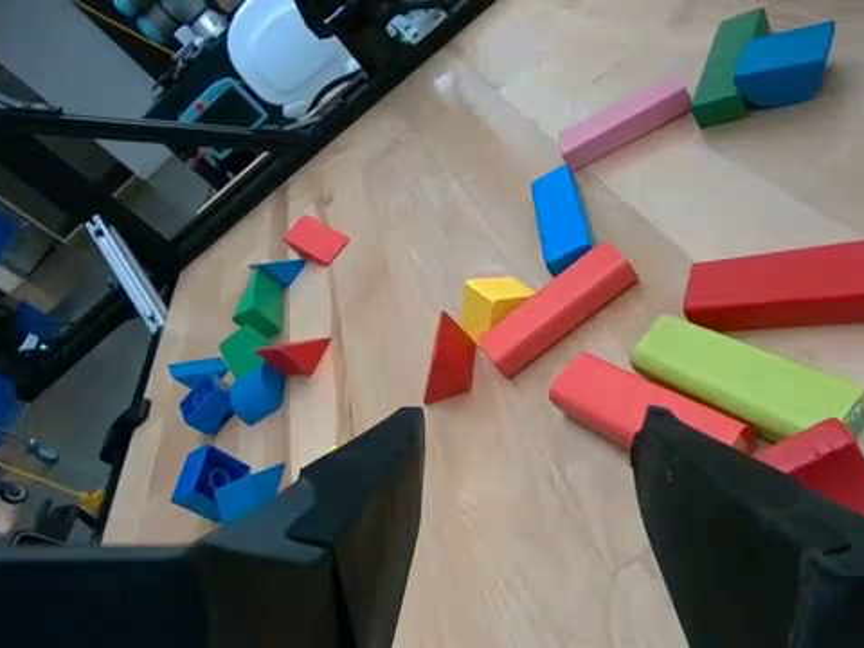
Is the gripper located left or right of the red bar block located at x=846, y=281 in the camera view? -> Left.
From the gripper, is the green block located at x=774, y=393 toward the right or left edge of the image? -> Right.
